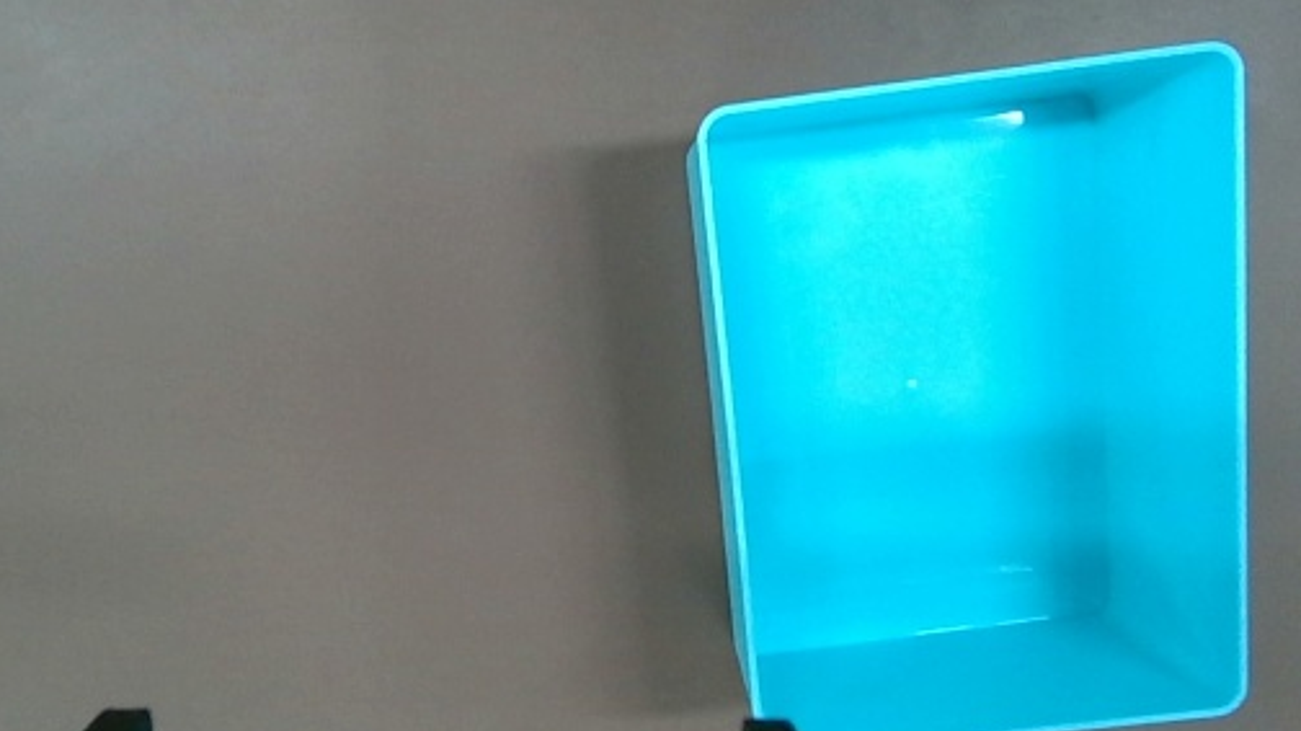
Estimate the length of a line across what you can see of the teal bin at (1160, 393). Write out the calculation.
Physical size ~ 25.4 cm
Edge pixels: (716, 433), (1245, 379)
Size in pixels = sqrt((1245 - 716)**2 + (433 - 379)**2) = 532 px
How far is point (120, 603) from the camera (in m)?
0.588
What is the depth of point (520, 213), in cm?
54.8
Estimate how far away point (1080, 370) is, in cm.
55.9
